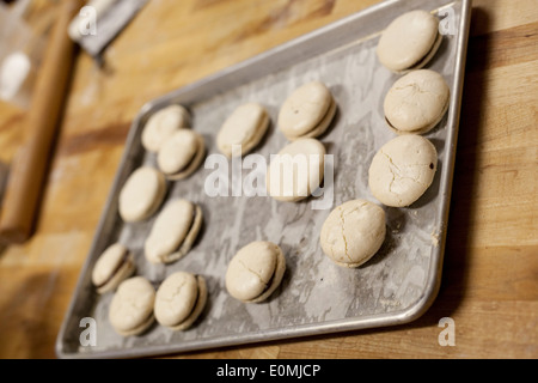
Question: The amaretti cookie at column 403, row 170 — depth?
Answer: Around 47.5 cm.

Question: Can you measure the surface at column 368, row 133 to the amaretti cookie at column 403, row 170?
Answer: Roughly 6.2 cm in a straight line.

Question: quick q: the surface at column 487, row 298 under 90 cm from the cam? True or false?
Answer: true

